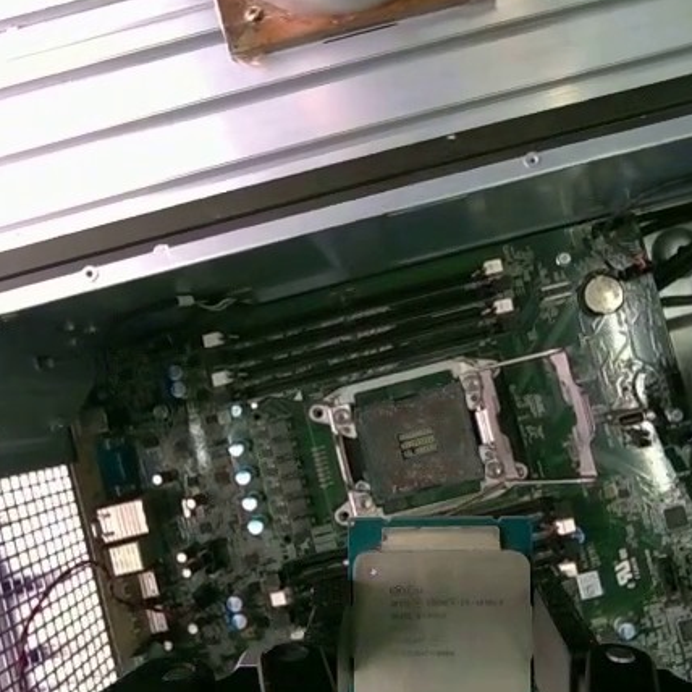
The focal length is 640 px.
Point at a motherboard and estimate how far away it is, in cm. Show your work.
Pixel: (495, 380)
Opposite edges: (103, 551), (682, 443)
Apparent size = √((682 − 103)² + (551 − 443)²) = 589 px
Actual size ≈ 29.7 cm
Distance from the camera = focal length × actual size / apparent size = 640 × 29.7 / 589 = 32.3 cm
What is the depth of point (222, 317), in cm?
33.5
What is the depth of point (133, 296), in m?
0.261
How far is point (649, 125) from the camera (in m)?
0.191
